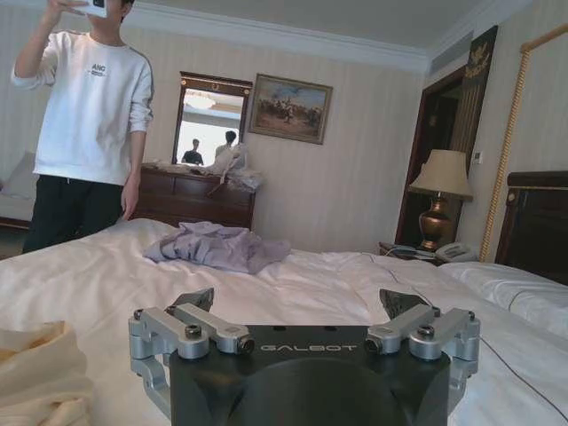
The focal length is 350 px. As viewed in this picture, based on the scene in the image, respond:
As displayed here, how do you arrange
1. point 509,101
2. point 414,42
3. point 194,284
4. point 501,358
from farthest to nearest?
1. point 414,42
2. point 509,101
3. point 194,284
4. point 501,358

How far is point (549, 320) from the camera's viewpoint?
114.7 centimetres

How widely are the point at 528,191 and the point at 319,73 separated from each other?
7.849 feet

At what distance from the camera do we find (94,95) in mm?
1452

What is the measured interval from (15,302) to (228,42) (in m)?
3.44

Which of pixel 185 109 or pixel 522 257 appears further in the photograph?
pixel 185 109

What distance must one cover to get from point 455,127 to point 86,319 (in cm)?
290.7

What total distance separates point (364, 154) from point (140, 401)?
3.52m

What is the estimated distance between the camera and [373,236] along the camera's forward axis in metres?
3.78

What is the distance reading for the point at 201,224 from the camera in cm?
142.8

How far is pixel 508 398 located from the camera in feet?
1.82

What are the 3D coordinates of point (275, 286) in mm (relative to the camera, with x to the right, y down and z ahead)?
(-13, 230, 1133)

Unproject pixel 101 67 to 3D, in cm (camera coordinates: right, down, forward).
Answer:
(-75.6, -62.8, 146.5)

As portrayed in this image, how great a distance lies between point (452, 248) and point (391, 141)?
70.26 inches

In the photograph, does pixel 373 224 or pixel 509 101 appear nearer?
pixel 509 101

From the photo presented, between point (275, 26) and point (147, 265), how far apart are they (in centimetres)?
319.5

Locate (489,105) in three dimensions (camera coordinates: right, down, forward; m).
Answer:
(1.467, -0.772, 2.411)

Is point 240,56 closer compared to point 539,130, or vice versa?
point 539,130

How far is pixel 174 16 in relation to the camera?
11.526ft

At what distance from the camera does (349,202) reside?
374.5 cm

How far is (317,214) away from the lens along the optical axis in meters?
3.75

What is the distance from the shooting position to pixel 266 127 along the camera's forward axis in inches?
143.30

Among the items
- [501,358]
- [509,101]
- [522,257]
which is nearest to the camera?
[501,358]
